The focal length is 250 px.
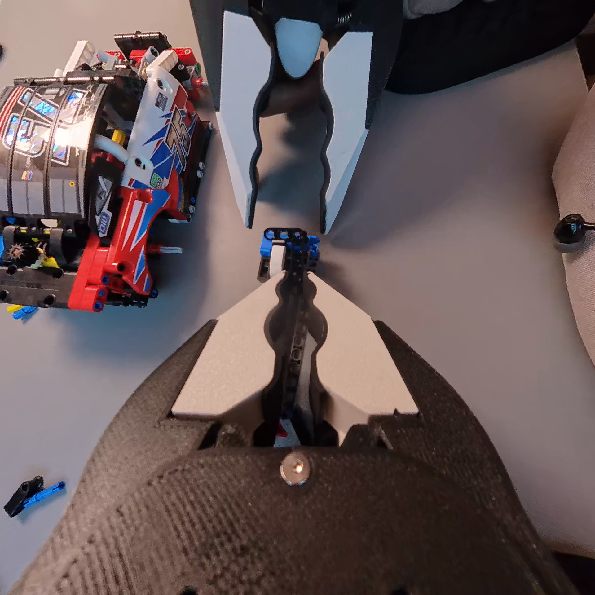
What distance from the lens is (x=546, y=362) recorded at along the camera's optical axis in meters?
0.15

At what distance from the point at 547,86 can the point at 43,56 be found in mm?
477

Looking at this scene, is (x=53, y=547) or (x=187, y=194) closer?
(x=53, y=547)

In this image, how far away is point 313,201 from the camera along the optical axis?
0.638ft

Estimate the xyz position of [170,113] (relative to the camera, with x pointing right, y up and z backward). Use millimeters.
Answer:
(-92, 133, -181)

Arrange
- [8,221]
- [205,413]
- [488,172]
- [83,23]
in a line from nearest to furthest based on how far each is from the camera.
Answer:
[205,413], [8,221], [488,172], [83,23]

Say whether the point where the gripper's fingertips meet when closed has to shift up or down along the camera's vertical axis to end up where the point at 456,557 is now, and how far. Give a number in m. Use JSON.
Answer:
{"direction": "down", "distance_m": 0.056}

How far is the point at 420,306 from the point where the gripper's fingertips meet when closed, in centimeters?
8.7

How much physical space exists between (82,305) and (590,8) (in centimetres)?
41.3

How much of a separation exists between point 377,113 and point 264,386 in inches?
9.25

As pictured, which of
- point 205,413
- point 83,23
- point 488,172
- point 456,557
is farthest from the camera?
point 83,23

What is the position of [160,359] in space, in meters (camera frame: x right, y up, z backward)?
(-0.099, -0.044, -0.179)

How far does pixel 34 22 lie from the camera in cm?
27.8

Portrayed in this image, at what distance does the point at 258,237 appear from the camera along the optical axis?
0.19 metres

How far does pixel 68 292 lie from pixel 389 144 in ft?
0.80

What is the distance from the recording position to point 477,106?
0.647ft

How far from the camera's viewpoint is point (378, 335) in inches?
3.52

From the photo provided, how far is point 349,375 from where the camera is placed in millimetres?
74

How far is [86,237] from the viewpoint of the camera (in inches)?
5.96

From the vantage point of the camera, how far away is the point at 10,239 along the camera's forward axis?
14.9cm

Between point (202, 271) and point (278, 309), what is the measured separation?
0.11m

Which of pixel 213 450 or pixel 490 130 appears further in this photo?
pixel 490 130

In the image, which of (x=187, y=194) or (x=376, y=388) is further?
(x=187, y=194)

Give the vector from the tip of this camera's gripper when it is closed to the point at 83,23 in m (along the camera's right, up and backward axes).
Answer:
(-0.231, 0.281, -0.116)

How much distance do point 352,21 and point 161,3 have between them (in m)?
0.28

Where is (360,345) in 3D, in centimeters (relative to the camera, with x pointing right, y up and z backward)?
(2.1, -1.6, -8.5)

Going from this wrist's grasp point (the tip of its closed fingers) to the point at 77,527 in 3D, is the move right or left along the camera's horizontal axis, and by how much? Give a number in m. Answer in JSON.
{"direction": "left", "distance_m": 0.040}
